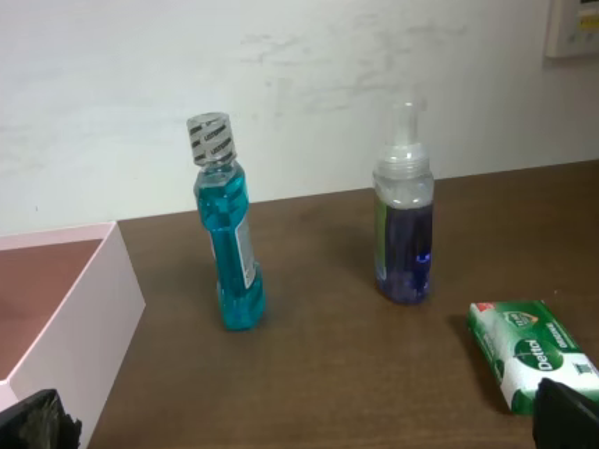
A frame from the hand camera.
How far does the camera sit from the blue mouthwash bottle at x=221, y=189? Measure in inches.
12.9 inches.

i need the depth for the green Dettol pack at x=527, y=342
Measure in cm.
29.2 centimeters.

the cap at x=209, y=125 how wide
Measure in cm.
3.0 centimeters.

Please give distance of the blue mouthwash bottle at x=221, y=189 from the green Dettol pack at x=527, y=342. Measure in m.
0.231 meters.

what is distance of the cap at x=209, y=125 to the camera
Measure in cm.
32.1 centimeters.

